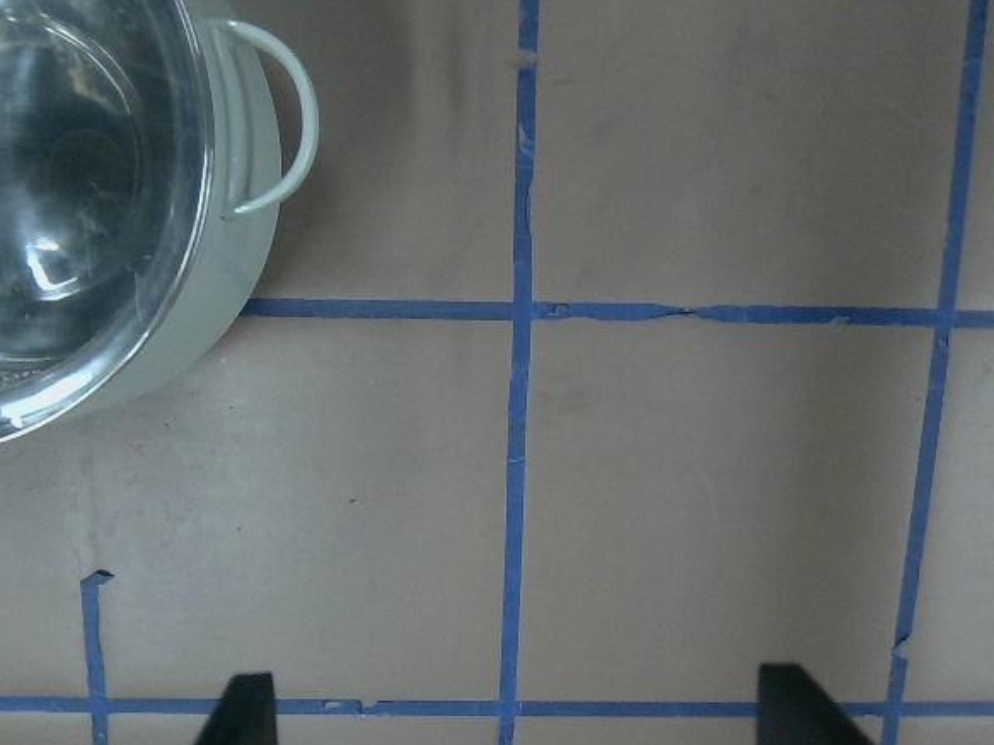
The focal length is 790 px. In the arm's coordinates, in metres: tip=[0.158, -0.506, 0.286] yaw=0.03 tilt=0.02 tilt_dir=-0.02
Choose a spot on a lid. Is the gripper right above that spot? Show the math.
Lid: at (57, 127)
Where the gripper would land: (465, 446)
Offset right in the picture: about -0.191 m
Offset up in the picture: about 0.168 m
Picture right, in the arm's axes = (cos(yaw), sin(yaw)) = (cos(0.03), sin(0.03)) = (1.000, 0.030)
Picture up, in the arm's axes = (-sin(yaw), cos(yaw)) = (-0.030, 1.000)
Move = offset right * picture right + offset up * picture up = -0.191 * (1.000, 0.030) + 0.168 * (-0.030, 1.000) = (-0.196, 0.162) m
New position = tip + move = (0.158, -0.506) + (-0.196, 0.162) = (-0.038, -0.344) m
Length of the move = sqrt((-0.196)^2 + 0.162^2) = 0.254 m
Lined up (within 0.02 m)? 0.254 >= 0.02, so no
